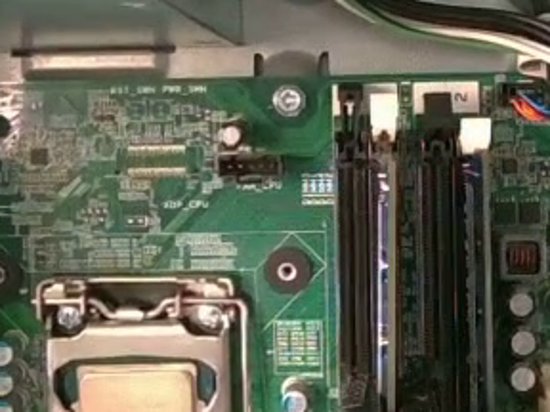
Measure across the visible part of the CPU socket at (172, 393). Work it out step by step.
Real span ≈ 4.9 cm
Endpoints: (48, 401), (246, 389)
Apparent span = √((246 − 48)² + (401 − 389)²) = 198 px
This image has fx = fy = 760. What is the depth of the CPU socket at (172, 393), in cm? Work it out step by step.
Distance from the camera = focal length × real span / apparent span = 760 × 4.9 / 198 = 18.8 cm
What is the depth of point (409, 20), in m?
0.188
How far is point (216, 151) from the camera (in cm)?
19.3
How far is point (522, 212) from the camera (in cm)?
19.0
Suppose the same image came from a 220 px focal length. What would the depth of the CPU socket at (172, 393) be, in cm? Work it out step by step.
Distance from the camera = focal length × real span / apparent span = 220 × 4.9 / 198 = 5.4 cm
